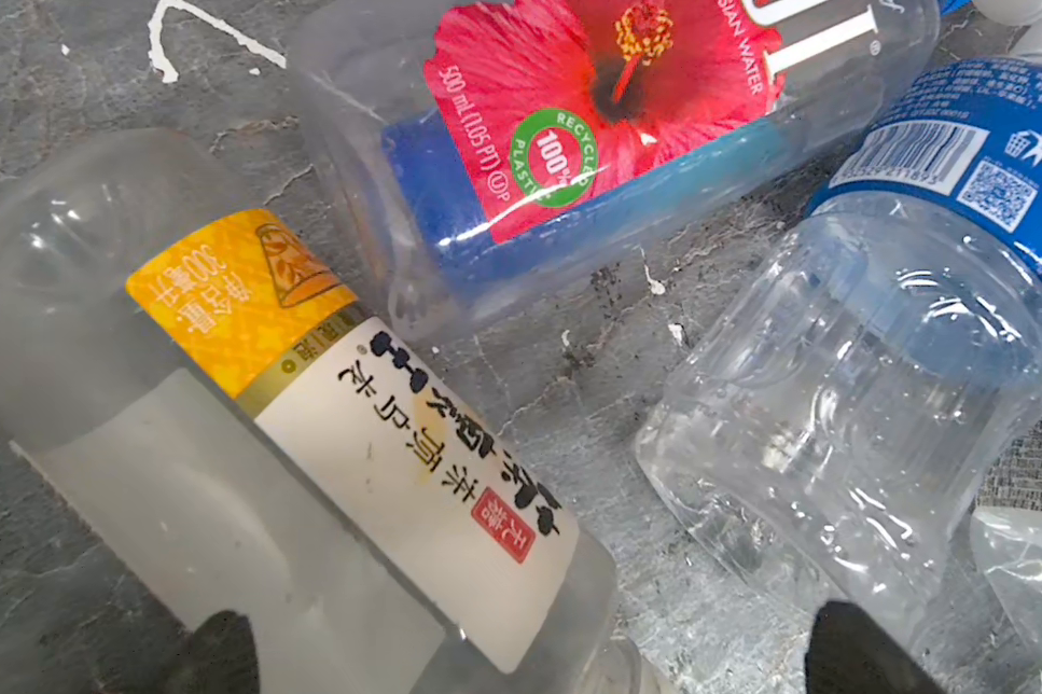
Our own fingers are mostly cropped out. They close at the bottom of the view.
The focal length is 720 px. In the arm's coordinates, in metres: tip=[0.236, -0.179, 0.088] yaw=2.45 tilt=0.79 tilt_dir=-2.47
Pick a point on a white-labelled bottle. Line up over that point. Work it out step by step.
White-labelled bottle: pixel (253, 442)
Spot straight below the gripper: (510, 634)
Offset right in the picture ≈ -0.041 m
Offset up in the picture ≈ 0.028 m
Picture right, in the arm's axes = (cos(yaw), sin(yaw)) = (cos(2.45), sin(2.45)) = (-0.770, 0.638)
Picture up, in the arm's axes = (-sin(yaw), cos(yaw)) = (-0.638, -0.770)
Move = offset right × picture right + offset up × picture up = -0.041 × (-0.770, 0.638) + 0.028 × (-0.638, -0.770) = (0.014, -0.048) m
New position = tip + move = (0.236, -0.179) + (0.014, -0.048) = (0.250, -0.227) m
Distance to move = √(0.014² + (-0.048)²) = 0.050 m
Already lined up (within 0.02 m)? 0.050 ≥ 0.02, so no
